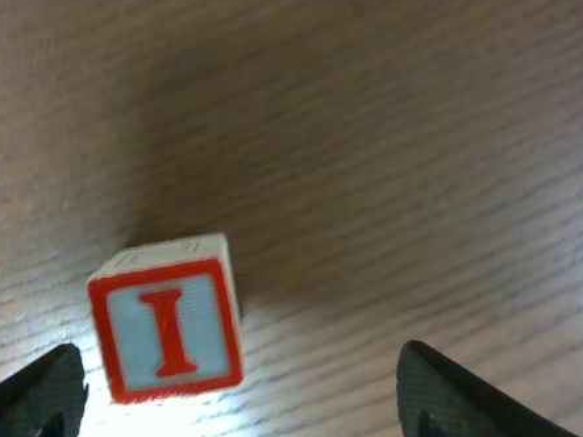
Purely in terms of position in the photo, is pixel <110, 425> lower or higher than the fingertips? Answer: In the photo, pixel <110, 425> appears lower than the fingertips.
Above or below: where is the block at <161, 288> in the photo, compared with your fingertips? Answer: The block at <161, 288> appears above the fingertips in the photo.
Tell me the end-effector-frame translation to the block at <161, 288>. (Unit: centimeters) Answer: To get to the block at <161, 288>: 1.5 centimetres to the left, 2.1 centimetres up and 0.3 centimetres forward.
